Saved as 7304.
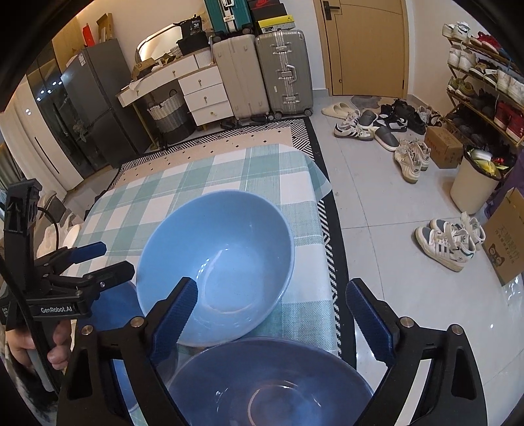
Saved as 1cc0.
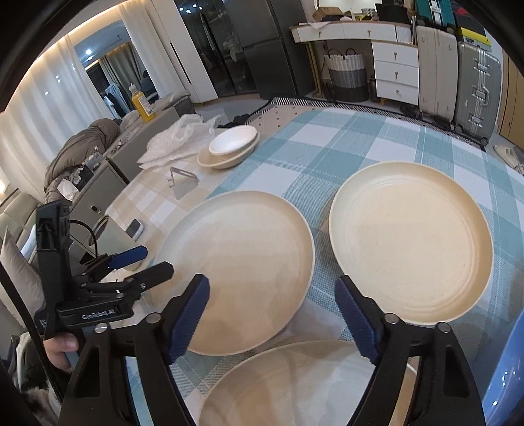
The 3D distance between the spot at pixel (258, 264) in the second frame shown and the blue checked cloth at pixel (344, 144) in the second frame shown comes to 9.9 inches.
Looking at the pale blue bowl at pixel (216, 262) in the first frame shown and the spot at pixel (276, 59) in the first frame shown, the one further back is the spot at pixel (276, 59) in the first frame shown.
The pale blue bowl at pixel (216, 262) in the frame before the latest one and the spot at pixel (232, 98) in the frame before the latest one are 66.3 inches apart.
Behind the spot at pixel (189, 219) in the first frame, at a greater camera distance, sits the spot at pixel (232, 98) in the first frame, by 47.7 inches.
